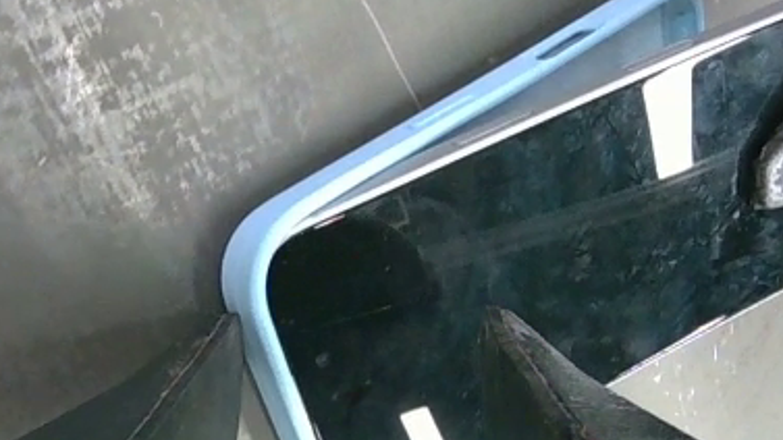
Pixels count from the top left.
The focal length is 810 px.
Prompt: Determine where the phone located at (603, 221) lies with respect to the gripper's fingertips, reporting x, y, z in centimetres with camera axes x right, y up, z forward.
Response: (5.2, 2.1, 2.2)

